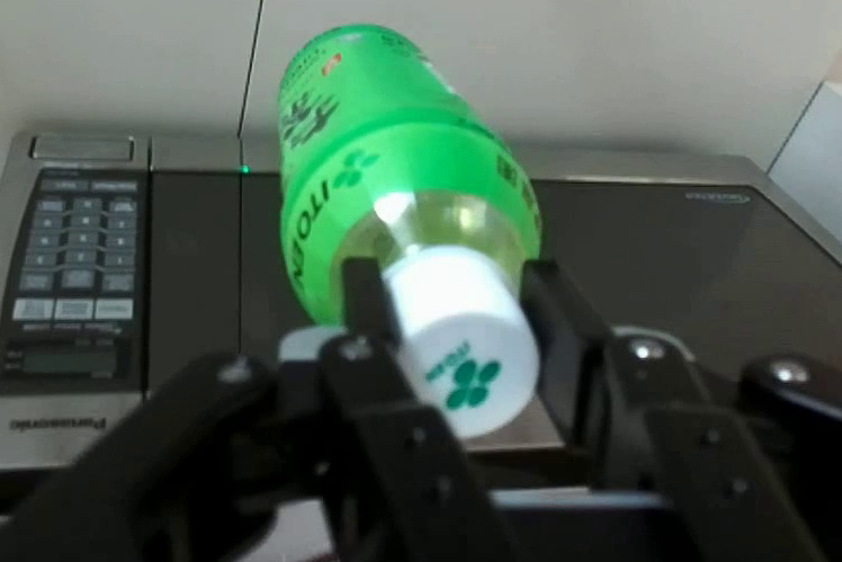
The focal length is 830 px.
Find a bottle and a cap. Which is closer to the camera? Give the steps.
Bottle: at (408, 189), depth ~ 18.3 cm
Cap: at (467, 341), depth ~ 15.6 cm
Compare the depths: 15.6 < 18.3
Closer to the camera: cap
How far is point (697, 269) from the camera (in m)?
0.524
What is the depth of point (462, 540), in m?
0.079
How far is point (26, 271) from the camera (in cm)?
43.6
